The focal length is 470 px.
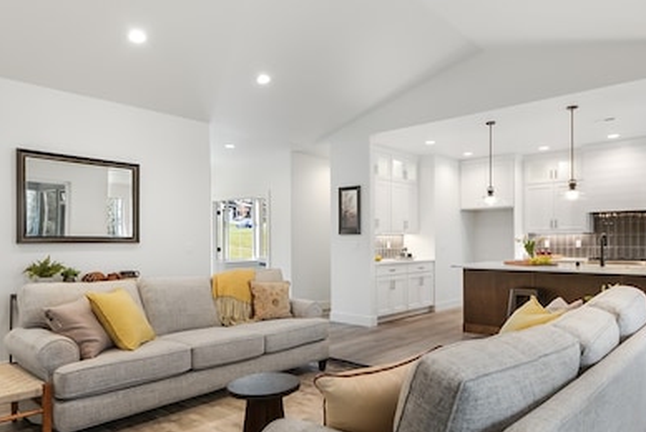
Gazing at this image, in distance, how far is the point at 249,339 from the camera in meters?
3.55

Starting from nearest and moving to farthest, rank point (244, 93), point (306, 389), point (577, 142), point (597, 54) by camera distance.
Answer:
point (306, 389) → point (597, 54) → point (244, 93) → point (577, 142)

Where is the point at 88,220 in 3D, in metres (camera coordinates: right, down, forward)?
(-2.33, 0.06, 4.77)

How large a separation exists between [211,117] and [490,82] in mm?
3237

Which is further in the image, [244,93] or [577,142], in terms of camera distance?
[577,142]

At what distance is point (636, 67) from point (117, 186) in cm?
515

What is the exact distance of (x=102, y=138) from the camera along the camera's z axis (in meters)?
4.92

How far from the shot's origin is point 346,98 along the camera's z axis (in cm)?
577

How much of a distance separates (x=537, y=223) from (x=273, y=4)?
5.45m

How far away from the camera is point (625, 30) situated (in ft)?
13.0

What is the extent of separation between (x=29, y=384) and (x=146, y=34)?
2910 mm

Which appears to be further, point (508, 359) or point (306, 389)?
point (306, 389)

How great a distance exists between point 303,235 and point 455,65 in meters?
3.48

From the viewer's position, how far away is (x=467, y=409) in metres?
1.08

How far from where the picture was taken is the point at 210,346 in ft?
10.9

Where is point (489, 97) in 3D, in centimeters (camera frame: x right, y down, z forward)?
(183, -129, 512)

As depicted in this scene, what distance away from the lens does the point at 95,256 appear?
189 inches

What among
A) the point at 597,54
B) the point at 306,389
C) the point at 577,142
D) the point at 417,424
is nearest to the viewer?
the point at 417,424

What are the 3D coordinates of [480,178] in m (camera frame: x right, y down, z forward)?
(2.69, -0.62, 7.85)

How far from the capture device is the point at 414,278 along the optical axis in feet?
22.9

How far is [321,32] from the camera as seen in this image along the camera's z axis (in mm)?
4452

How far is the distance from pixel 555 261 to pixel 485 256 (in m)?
2.41

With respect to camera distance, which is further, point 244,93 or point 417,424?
point 244,93
